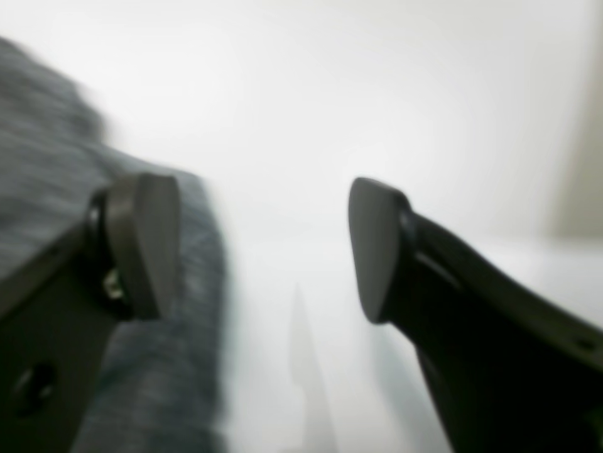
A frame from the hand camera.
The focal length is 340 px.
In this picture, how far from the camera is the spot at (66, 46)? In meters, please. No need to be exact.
0.15 meters
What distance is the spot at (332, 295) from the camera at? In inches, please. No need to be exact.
7 inches
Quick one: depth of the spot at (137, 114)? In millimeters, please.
156 millimeters
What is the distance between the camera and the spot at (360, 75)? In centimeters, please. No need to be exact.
19 centimeters
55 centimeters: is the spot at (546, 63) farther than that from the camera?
no
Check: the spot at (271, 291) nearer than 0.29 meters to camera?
yes
